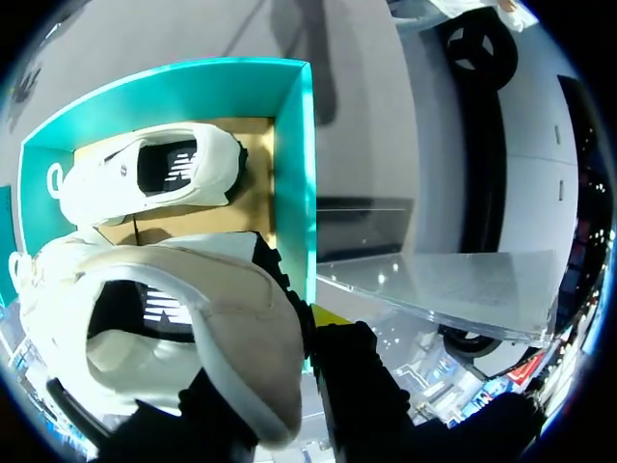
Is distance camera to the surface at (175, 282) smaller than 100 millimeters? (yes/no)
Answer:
Yes.
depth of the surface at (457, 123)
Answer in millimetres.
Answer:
359 millimeters.
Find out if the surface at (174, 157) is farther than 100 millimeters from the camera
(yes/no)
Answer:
Yes.
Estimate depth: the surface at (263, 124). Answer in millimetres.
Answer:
244 millimeters.
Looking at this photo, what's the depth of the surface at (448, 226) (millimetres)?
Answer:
407 millimeters.
